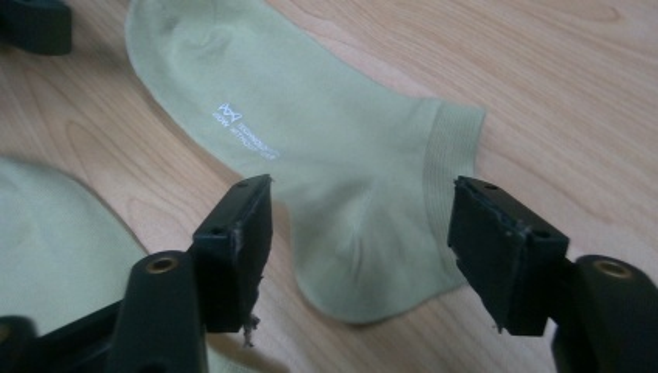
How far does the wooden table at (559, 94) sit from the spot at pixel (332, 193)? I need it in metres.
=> 0.11 metres
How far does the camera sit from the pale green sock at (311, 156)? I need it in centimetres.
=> 15 centimetres
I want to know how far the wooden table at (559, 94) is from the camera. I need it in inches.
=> 6 inches
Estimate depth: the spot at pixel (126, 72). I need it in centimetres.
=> 17 centimetres
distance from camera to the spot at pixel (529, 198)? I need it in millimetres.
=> 134 millimetres
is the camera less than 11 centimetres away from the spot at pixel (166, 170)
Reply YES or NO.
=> NO
